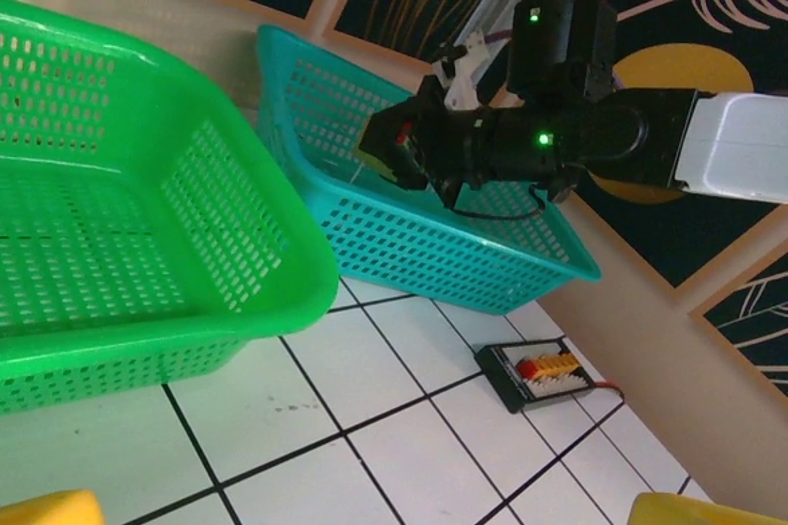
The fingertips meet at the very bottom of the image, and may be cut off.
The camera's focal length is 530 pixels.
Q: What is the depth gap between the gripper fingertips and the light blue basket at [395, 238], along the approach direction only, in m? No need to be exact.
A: 0.35 metres
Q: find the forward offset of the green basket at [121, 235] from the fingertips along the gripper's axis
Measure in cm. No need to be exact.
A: 29 centimetres
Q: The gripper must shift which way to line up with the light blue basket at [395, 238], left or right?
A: right
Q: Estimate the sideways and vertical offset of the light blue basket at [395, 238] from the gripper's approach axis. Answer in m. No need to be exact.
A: 0.03 metres to the right, 0.06 metres down
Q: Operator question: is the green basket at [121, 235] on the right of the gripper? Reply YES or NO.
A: NO
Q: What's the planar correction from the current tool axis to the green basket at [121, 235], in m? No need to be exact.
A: 0.17 metres to the left, 0.04 metres down
